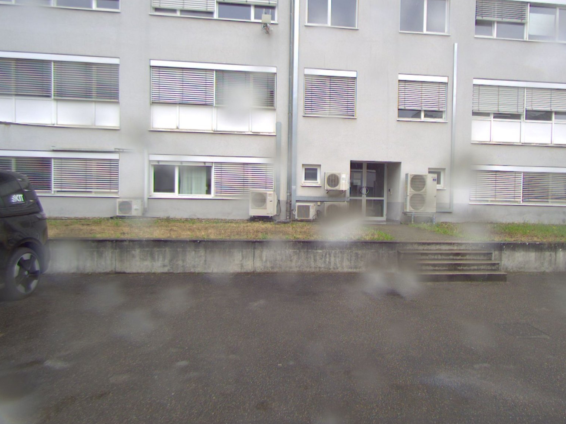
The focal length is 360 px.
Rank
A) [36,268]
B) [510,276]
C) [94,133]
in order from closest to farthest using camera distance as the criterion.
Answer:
[36,268] < [510,276] < [94,133]

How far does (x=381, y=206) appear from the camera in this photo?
581 inches

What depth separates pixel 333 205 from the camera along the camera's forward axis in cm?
1264

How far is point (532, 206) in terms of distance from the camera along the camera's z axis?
1326 centimetres

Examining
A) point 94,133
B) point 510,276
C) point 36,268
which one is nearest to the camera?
point 36,268

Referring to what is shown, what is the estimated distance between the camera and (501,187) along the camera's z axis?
13.3 meters

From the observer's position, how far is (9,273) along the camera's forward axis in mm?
5577

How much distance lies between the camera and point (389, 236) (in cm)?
795

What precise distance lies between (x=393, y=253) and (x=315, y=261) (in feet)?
5.52

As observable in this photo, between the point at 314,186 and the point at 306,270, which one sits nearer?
the point at 306,270

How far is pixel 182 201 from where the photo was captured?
12.9m

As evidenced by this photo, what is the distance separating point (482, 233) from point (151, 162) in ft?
34.8

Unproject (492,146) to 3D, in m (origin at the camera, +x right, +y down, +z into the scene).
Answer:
(7.87, -2.38, 13.11)

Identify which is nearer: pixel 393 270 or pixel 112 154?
pixel 393 270

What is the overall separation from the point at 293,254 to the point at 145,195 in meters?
7.29

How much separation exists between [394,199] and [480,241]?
6008 mm

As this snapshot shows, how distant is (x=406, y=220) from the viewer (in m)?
12.3

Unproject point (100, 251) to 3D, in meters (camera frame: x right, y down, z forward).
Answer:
(-3.57, 0.75, 7.52)

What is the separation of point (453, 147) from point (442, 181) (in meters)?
1.28

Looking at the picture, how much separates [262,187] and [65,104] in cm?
711

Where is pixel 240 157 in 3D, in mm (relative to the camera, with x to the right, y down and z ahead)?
(-1461, -1831, 12920)

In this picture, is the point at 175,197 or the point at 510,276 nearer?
the point at 510,276

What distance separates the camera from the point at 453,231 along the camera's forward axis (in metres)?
9.07
